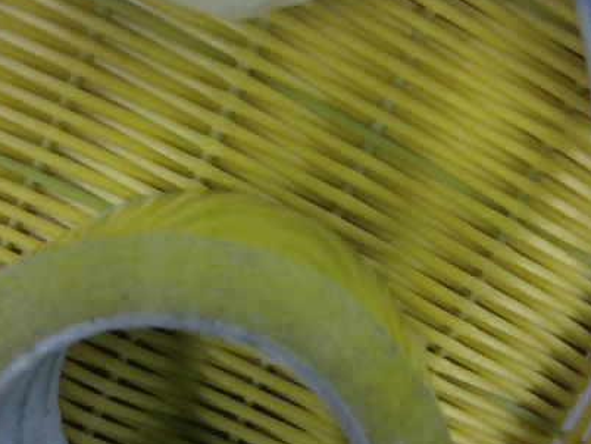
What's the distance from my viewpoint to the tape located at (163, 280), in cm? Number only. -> 12.0
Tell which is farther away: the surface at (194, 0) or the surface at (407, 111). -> surface at (407, 111)
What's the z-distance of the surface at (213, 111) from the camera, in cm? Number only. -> 16.3
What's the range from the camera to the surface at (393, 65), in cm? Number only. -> 15.9
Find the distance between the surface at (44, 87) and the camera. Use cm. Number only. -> 16.2
